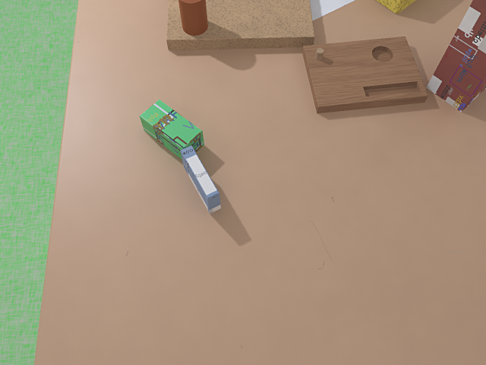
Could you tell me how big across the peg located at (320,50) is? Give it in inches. 0.3 in
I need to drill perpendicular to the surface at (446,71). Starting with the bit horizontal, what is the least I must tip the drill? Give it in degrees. 0°
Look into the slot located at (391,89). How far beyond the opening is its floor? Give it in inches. 0.2 in
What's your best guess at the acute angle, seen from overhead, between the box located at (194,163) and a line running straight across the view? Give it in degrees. 62°
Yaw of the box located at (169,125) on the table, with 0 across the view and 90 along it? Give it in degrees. 40°
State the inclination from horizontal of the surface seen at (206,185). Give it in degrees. 1°
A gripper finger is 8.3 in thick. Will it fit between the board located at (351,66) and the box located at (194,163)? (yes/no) no
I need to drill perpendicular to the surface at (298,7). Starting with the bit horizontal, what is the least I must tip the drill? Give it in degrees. 90°
